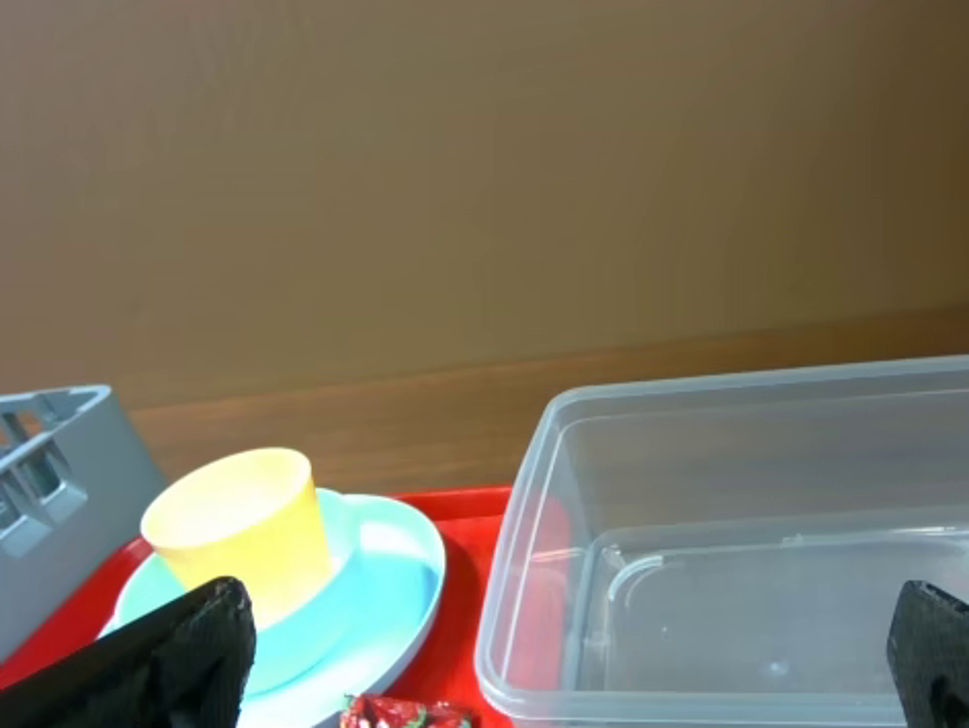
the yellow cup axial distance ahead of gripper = 181 millimetres.
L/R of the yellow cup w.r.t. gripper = Left.
